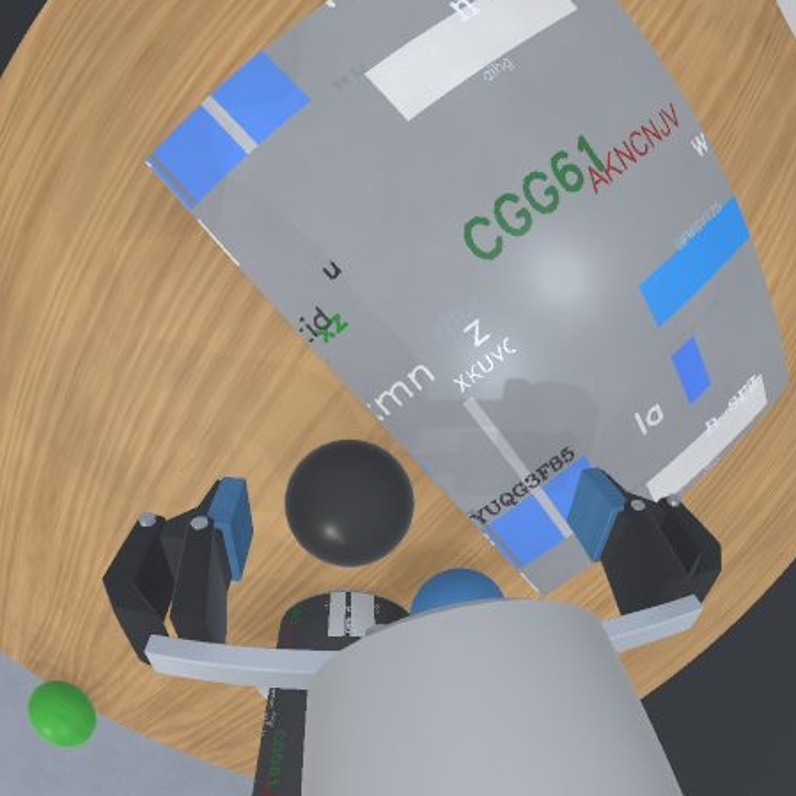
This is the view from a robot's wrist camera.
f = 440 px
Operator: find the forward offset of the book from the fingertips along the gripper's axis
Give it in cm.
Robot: It's 2.1 cm.
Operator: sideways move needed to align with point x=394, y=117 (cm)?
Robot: That's 0.9 cm left.
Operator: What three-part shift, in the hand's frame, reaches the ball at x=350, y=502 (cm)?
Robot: You'd move 2.2 cm left, 0.7 cm up and 0.7 cm back.
